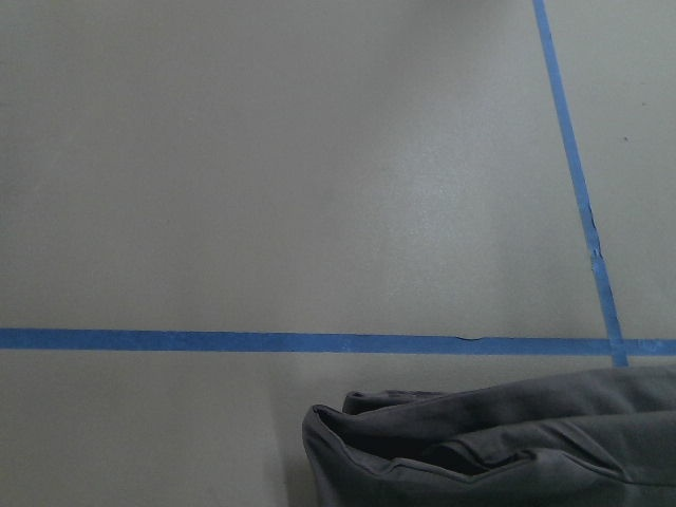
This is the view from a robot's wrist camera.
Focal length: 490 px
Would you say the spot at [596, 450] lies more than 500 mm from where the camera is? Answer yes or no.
No
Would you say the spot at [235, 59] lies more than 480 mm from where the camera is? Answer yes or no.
No
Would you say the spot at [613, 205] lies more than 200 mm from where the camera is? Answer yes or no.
Yes
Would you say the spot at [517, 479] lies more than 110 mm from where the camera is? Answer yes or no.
Yes
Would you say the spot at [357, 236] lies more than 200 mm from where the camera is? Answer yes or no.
Yes
